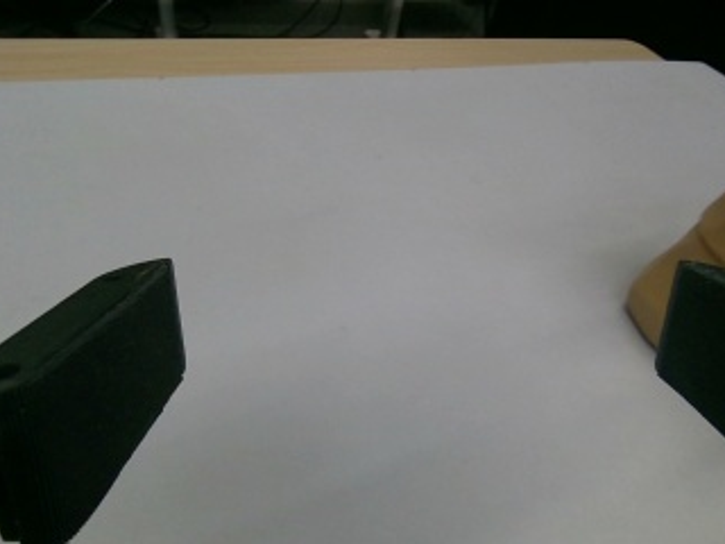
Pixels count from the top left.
Let me know the depth of the surface at (175, 504). (Unit: inches) Digits only.
6.8

Let me know the depth of the surface at (80, 499). (Unit: inches) Digits only.
2.6

Let me know the depth of the surface at (497, 227). (Unit: inches) Digits only.
11.8

